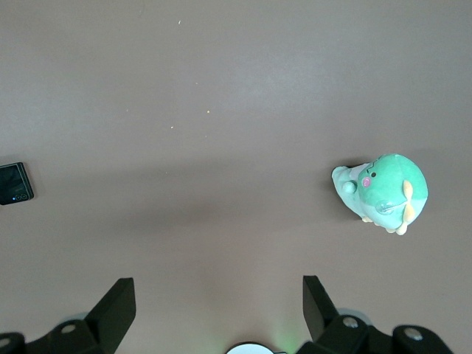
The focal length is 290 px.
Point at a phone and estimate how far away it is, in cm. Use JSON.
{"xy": [15, 187], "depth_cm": 60.9}
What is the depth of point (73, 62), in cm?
56.8
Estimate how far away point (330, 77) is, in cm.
56.9
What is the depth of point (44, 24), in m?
0.55
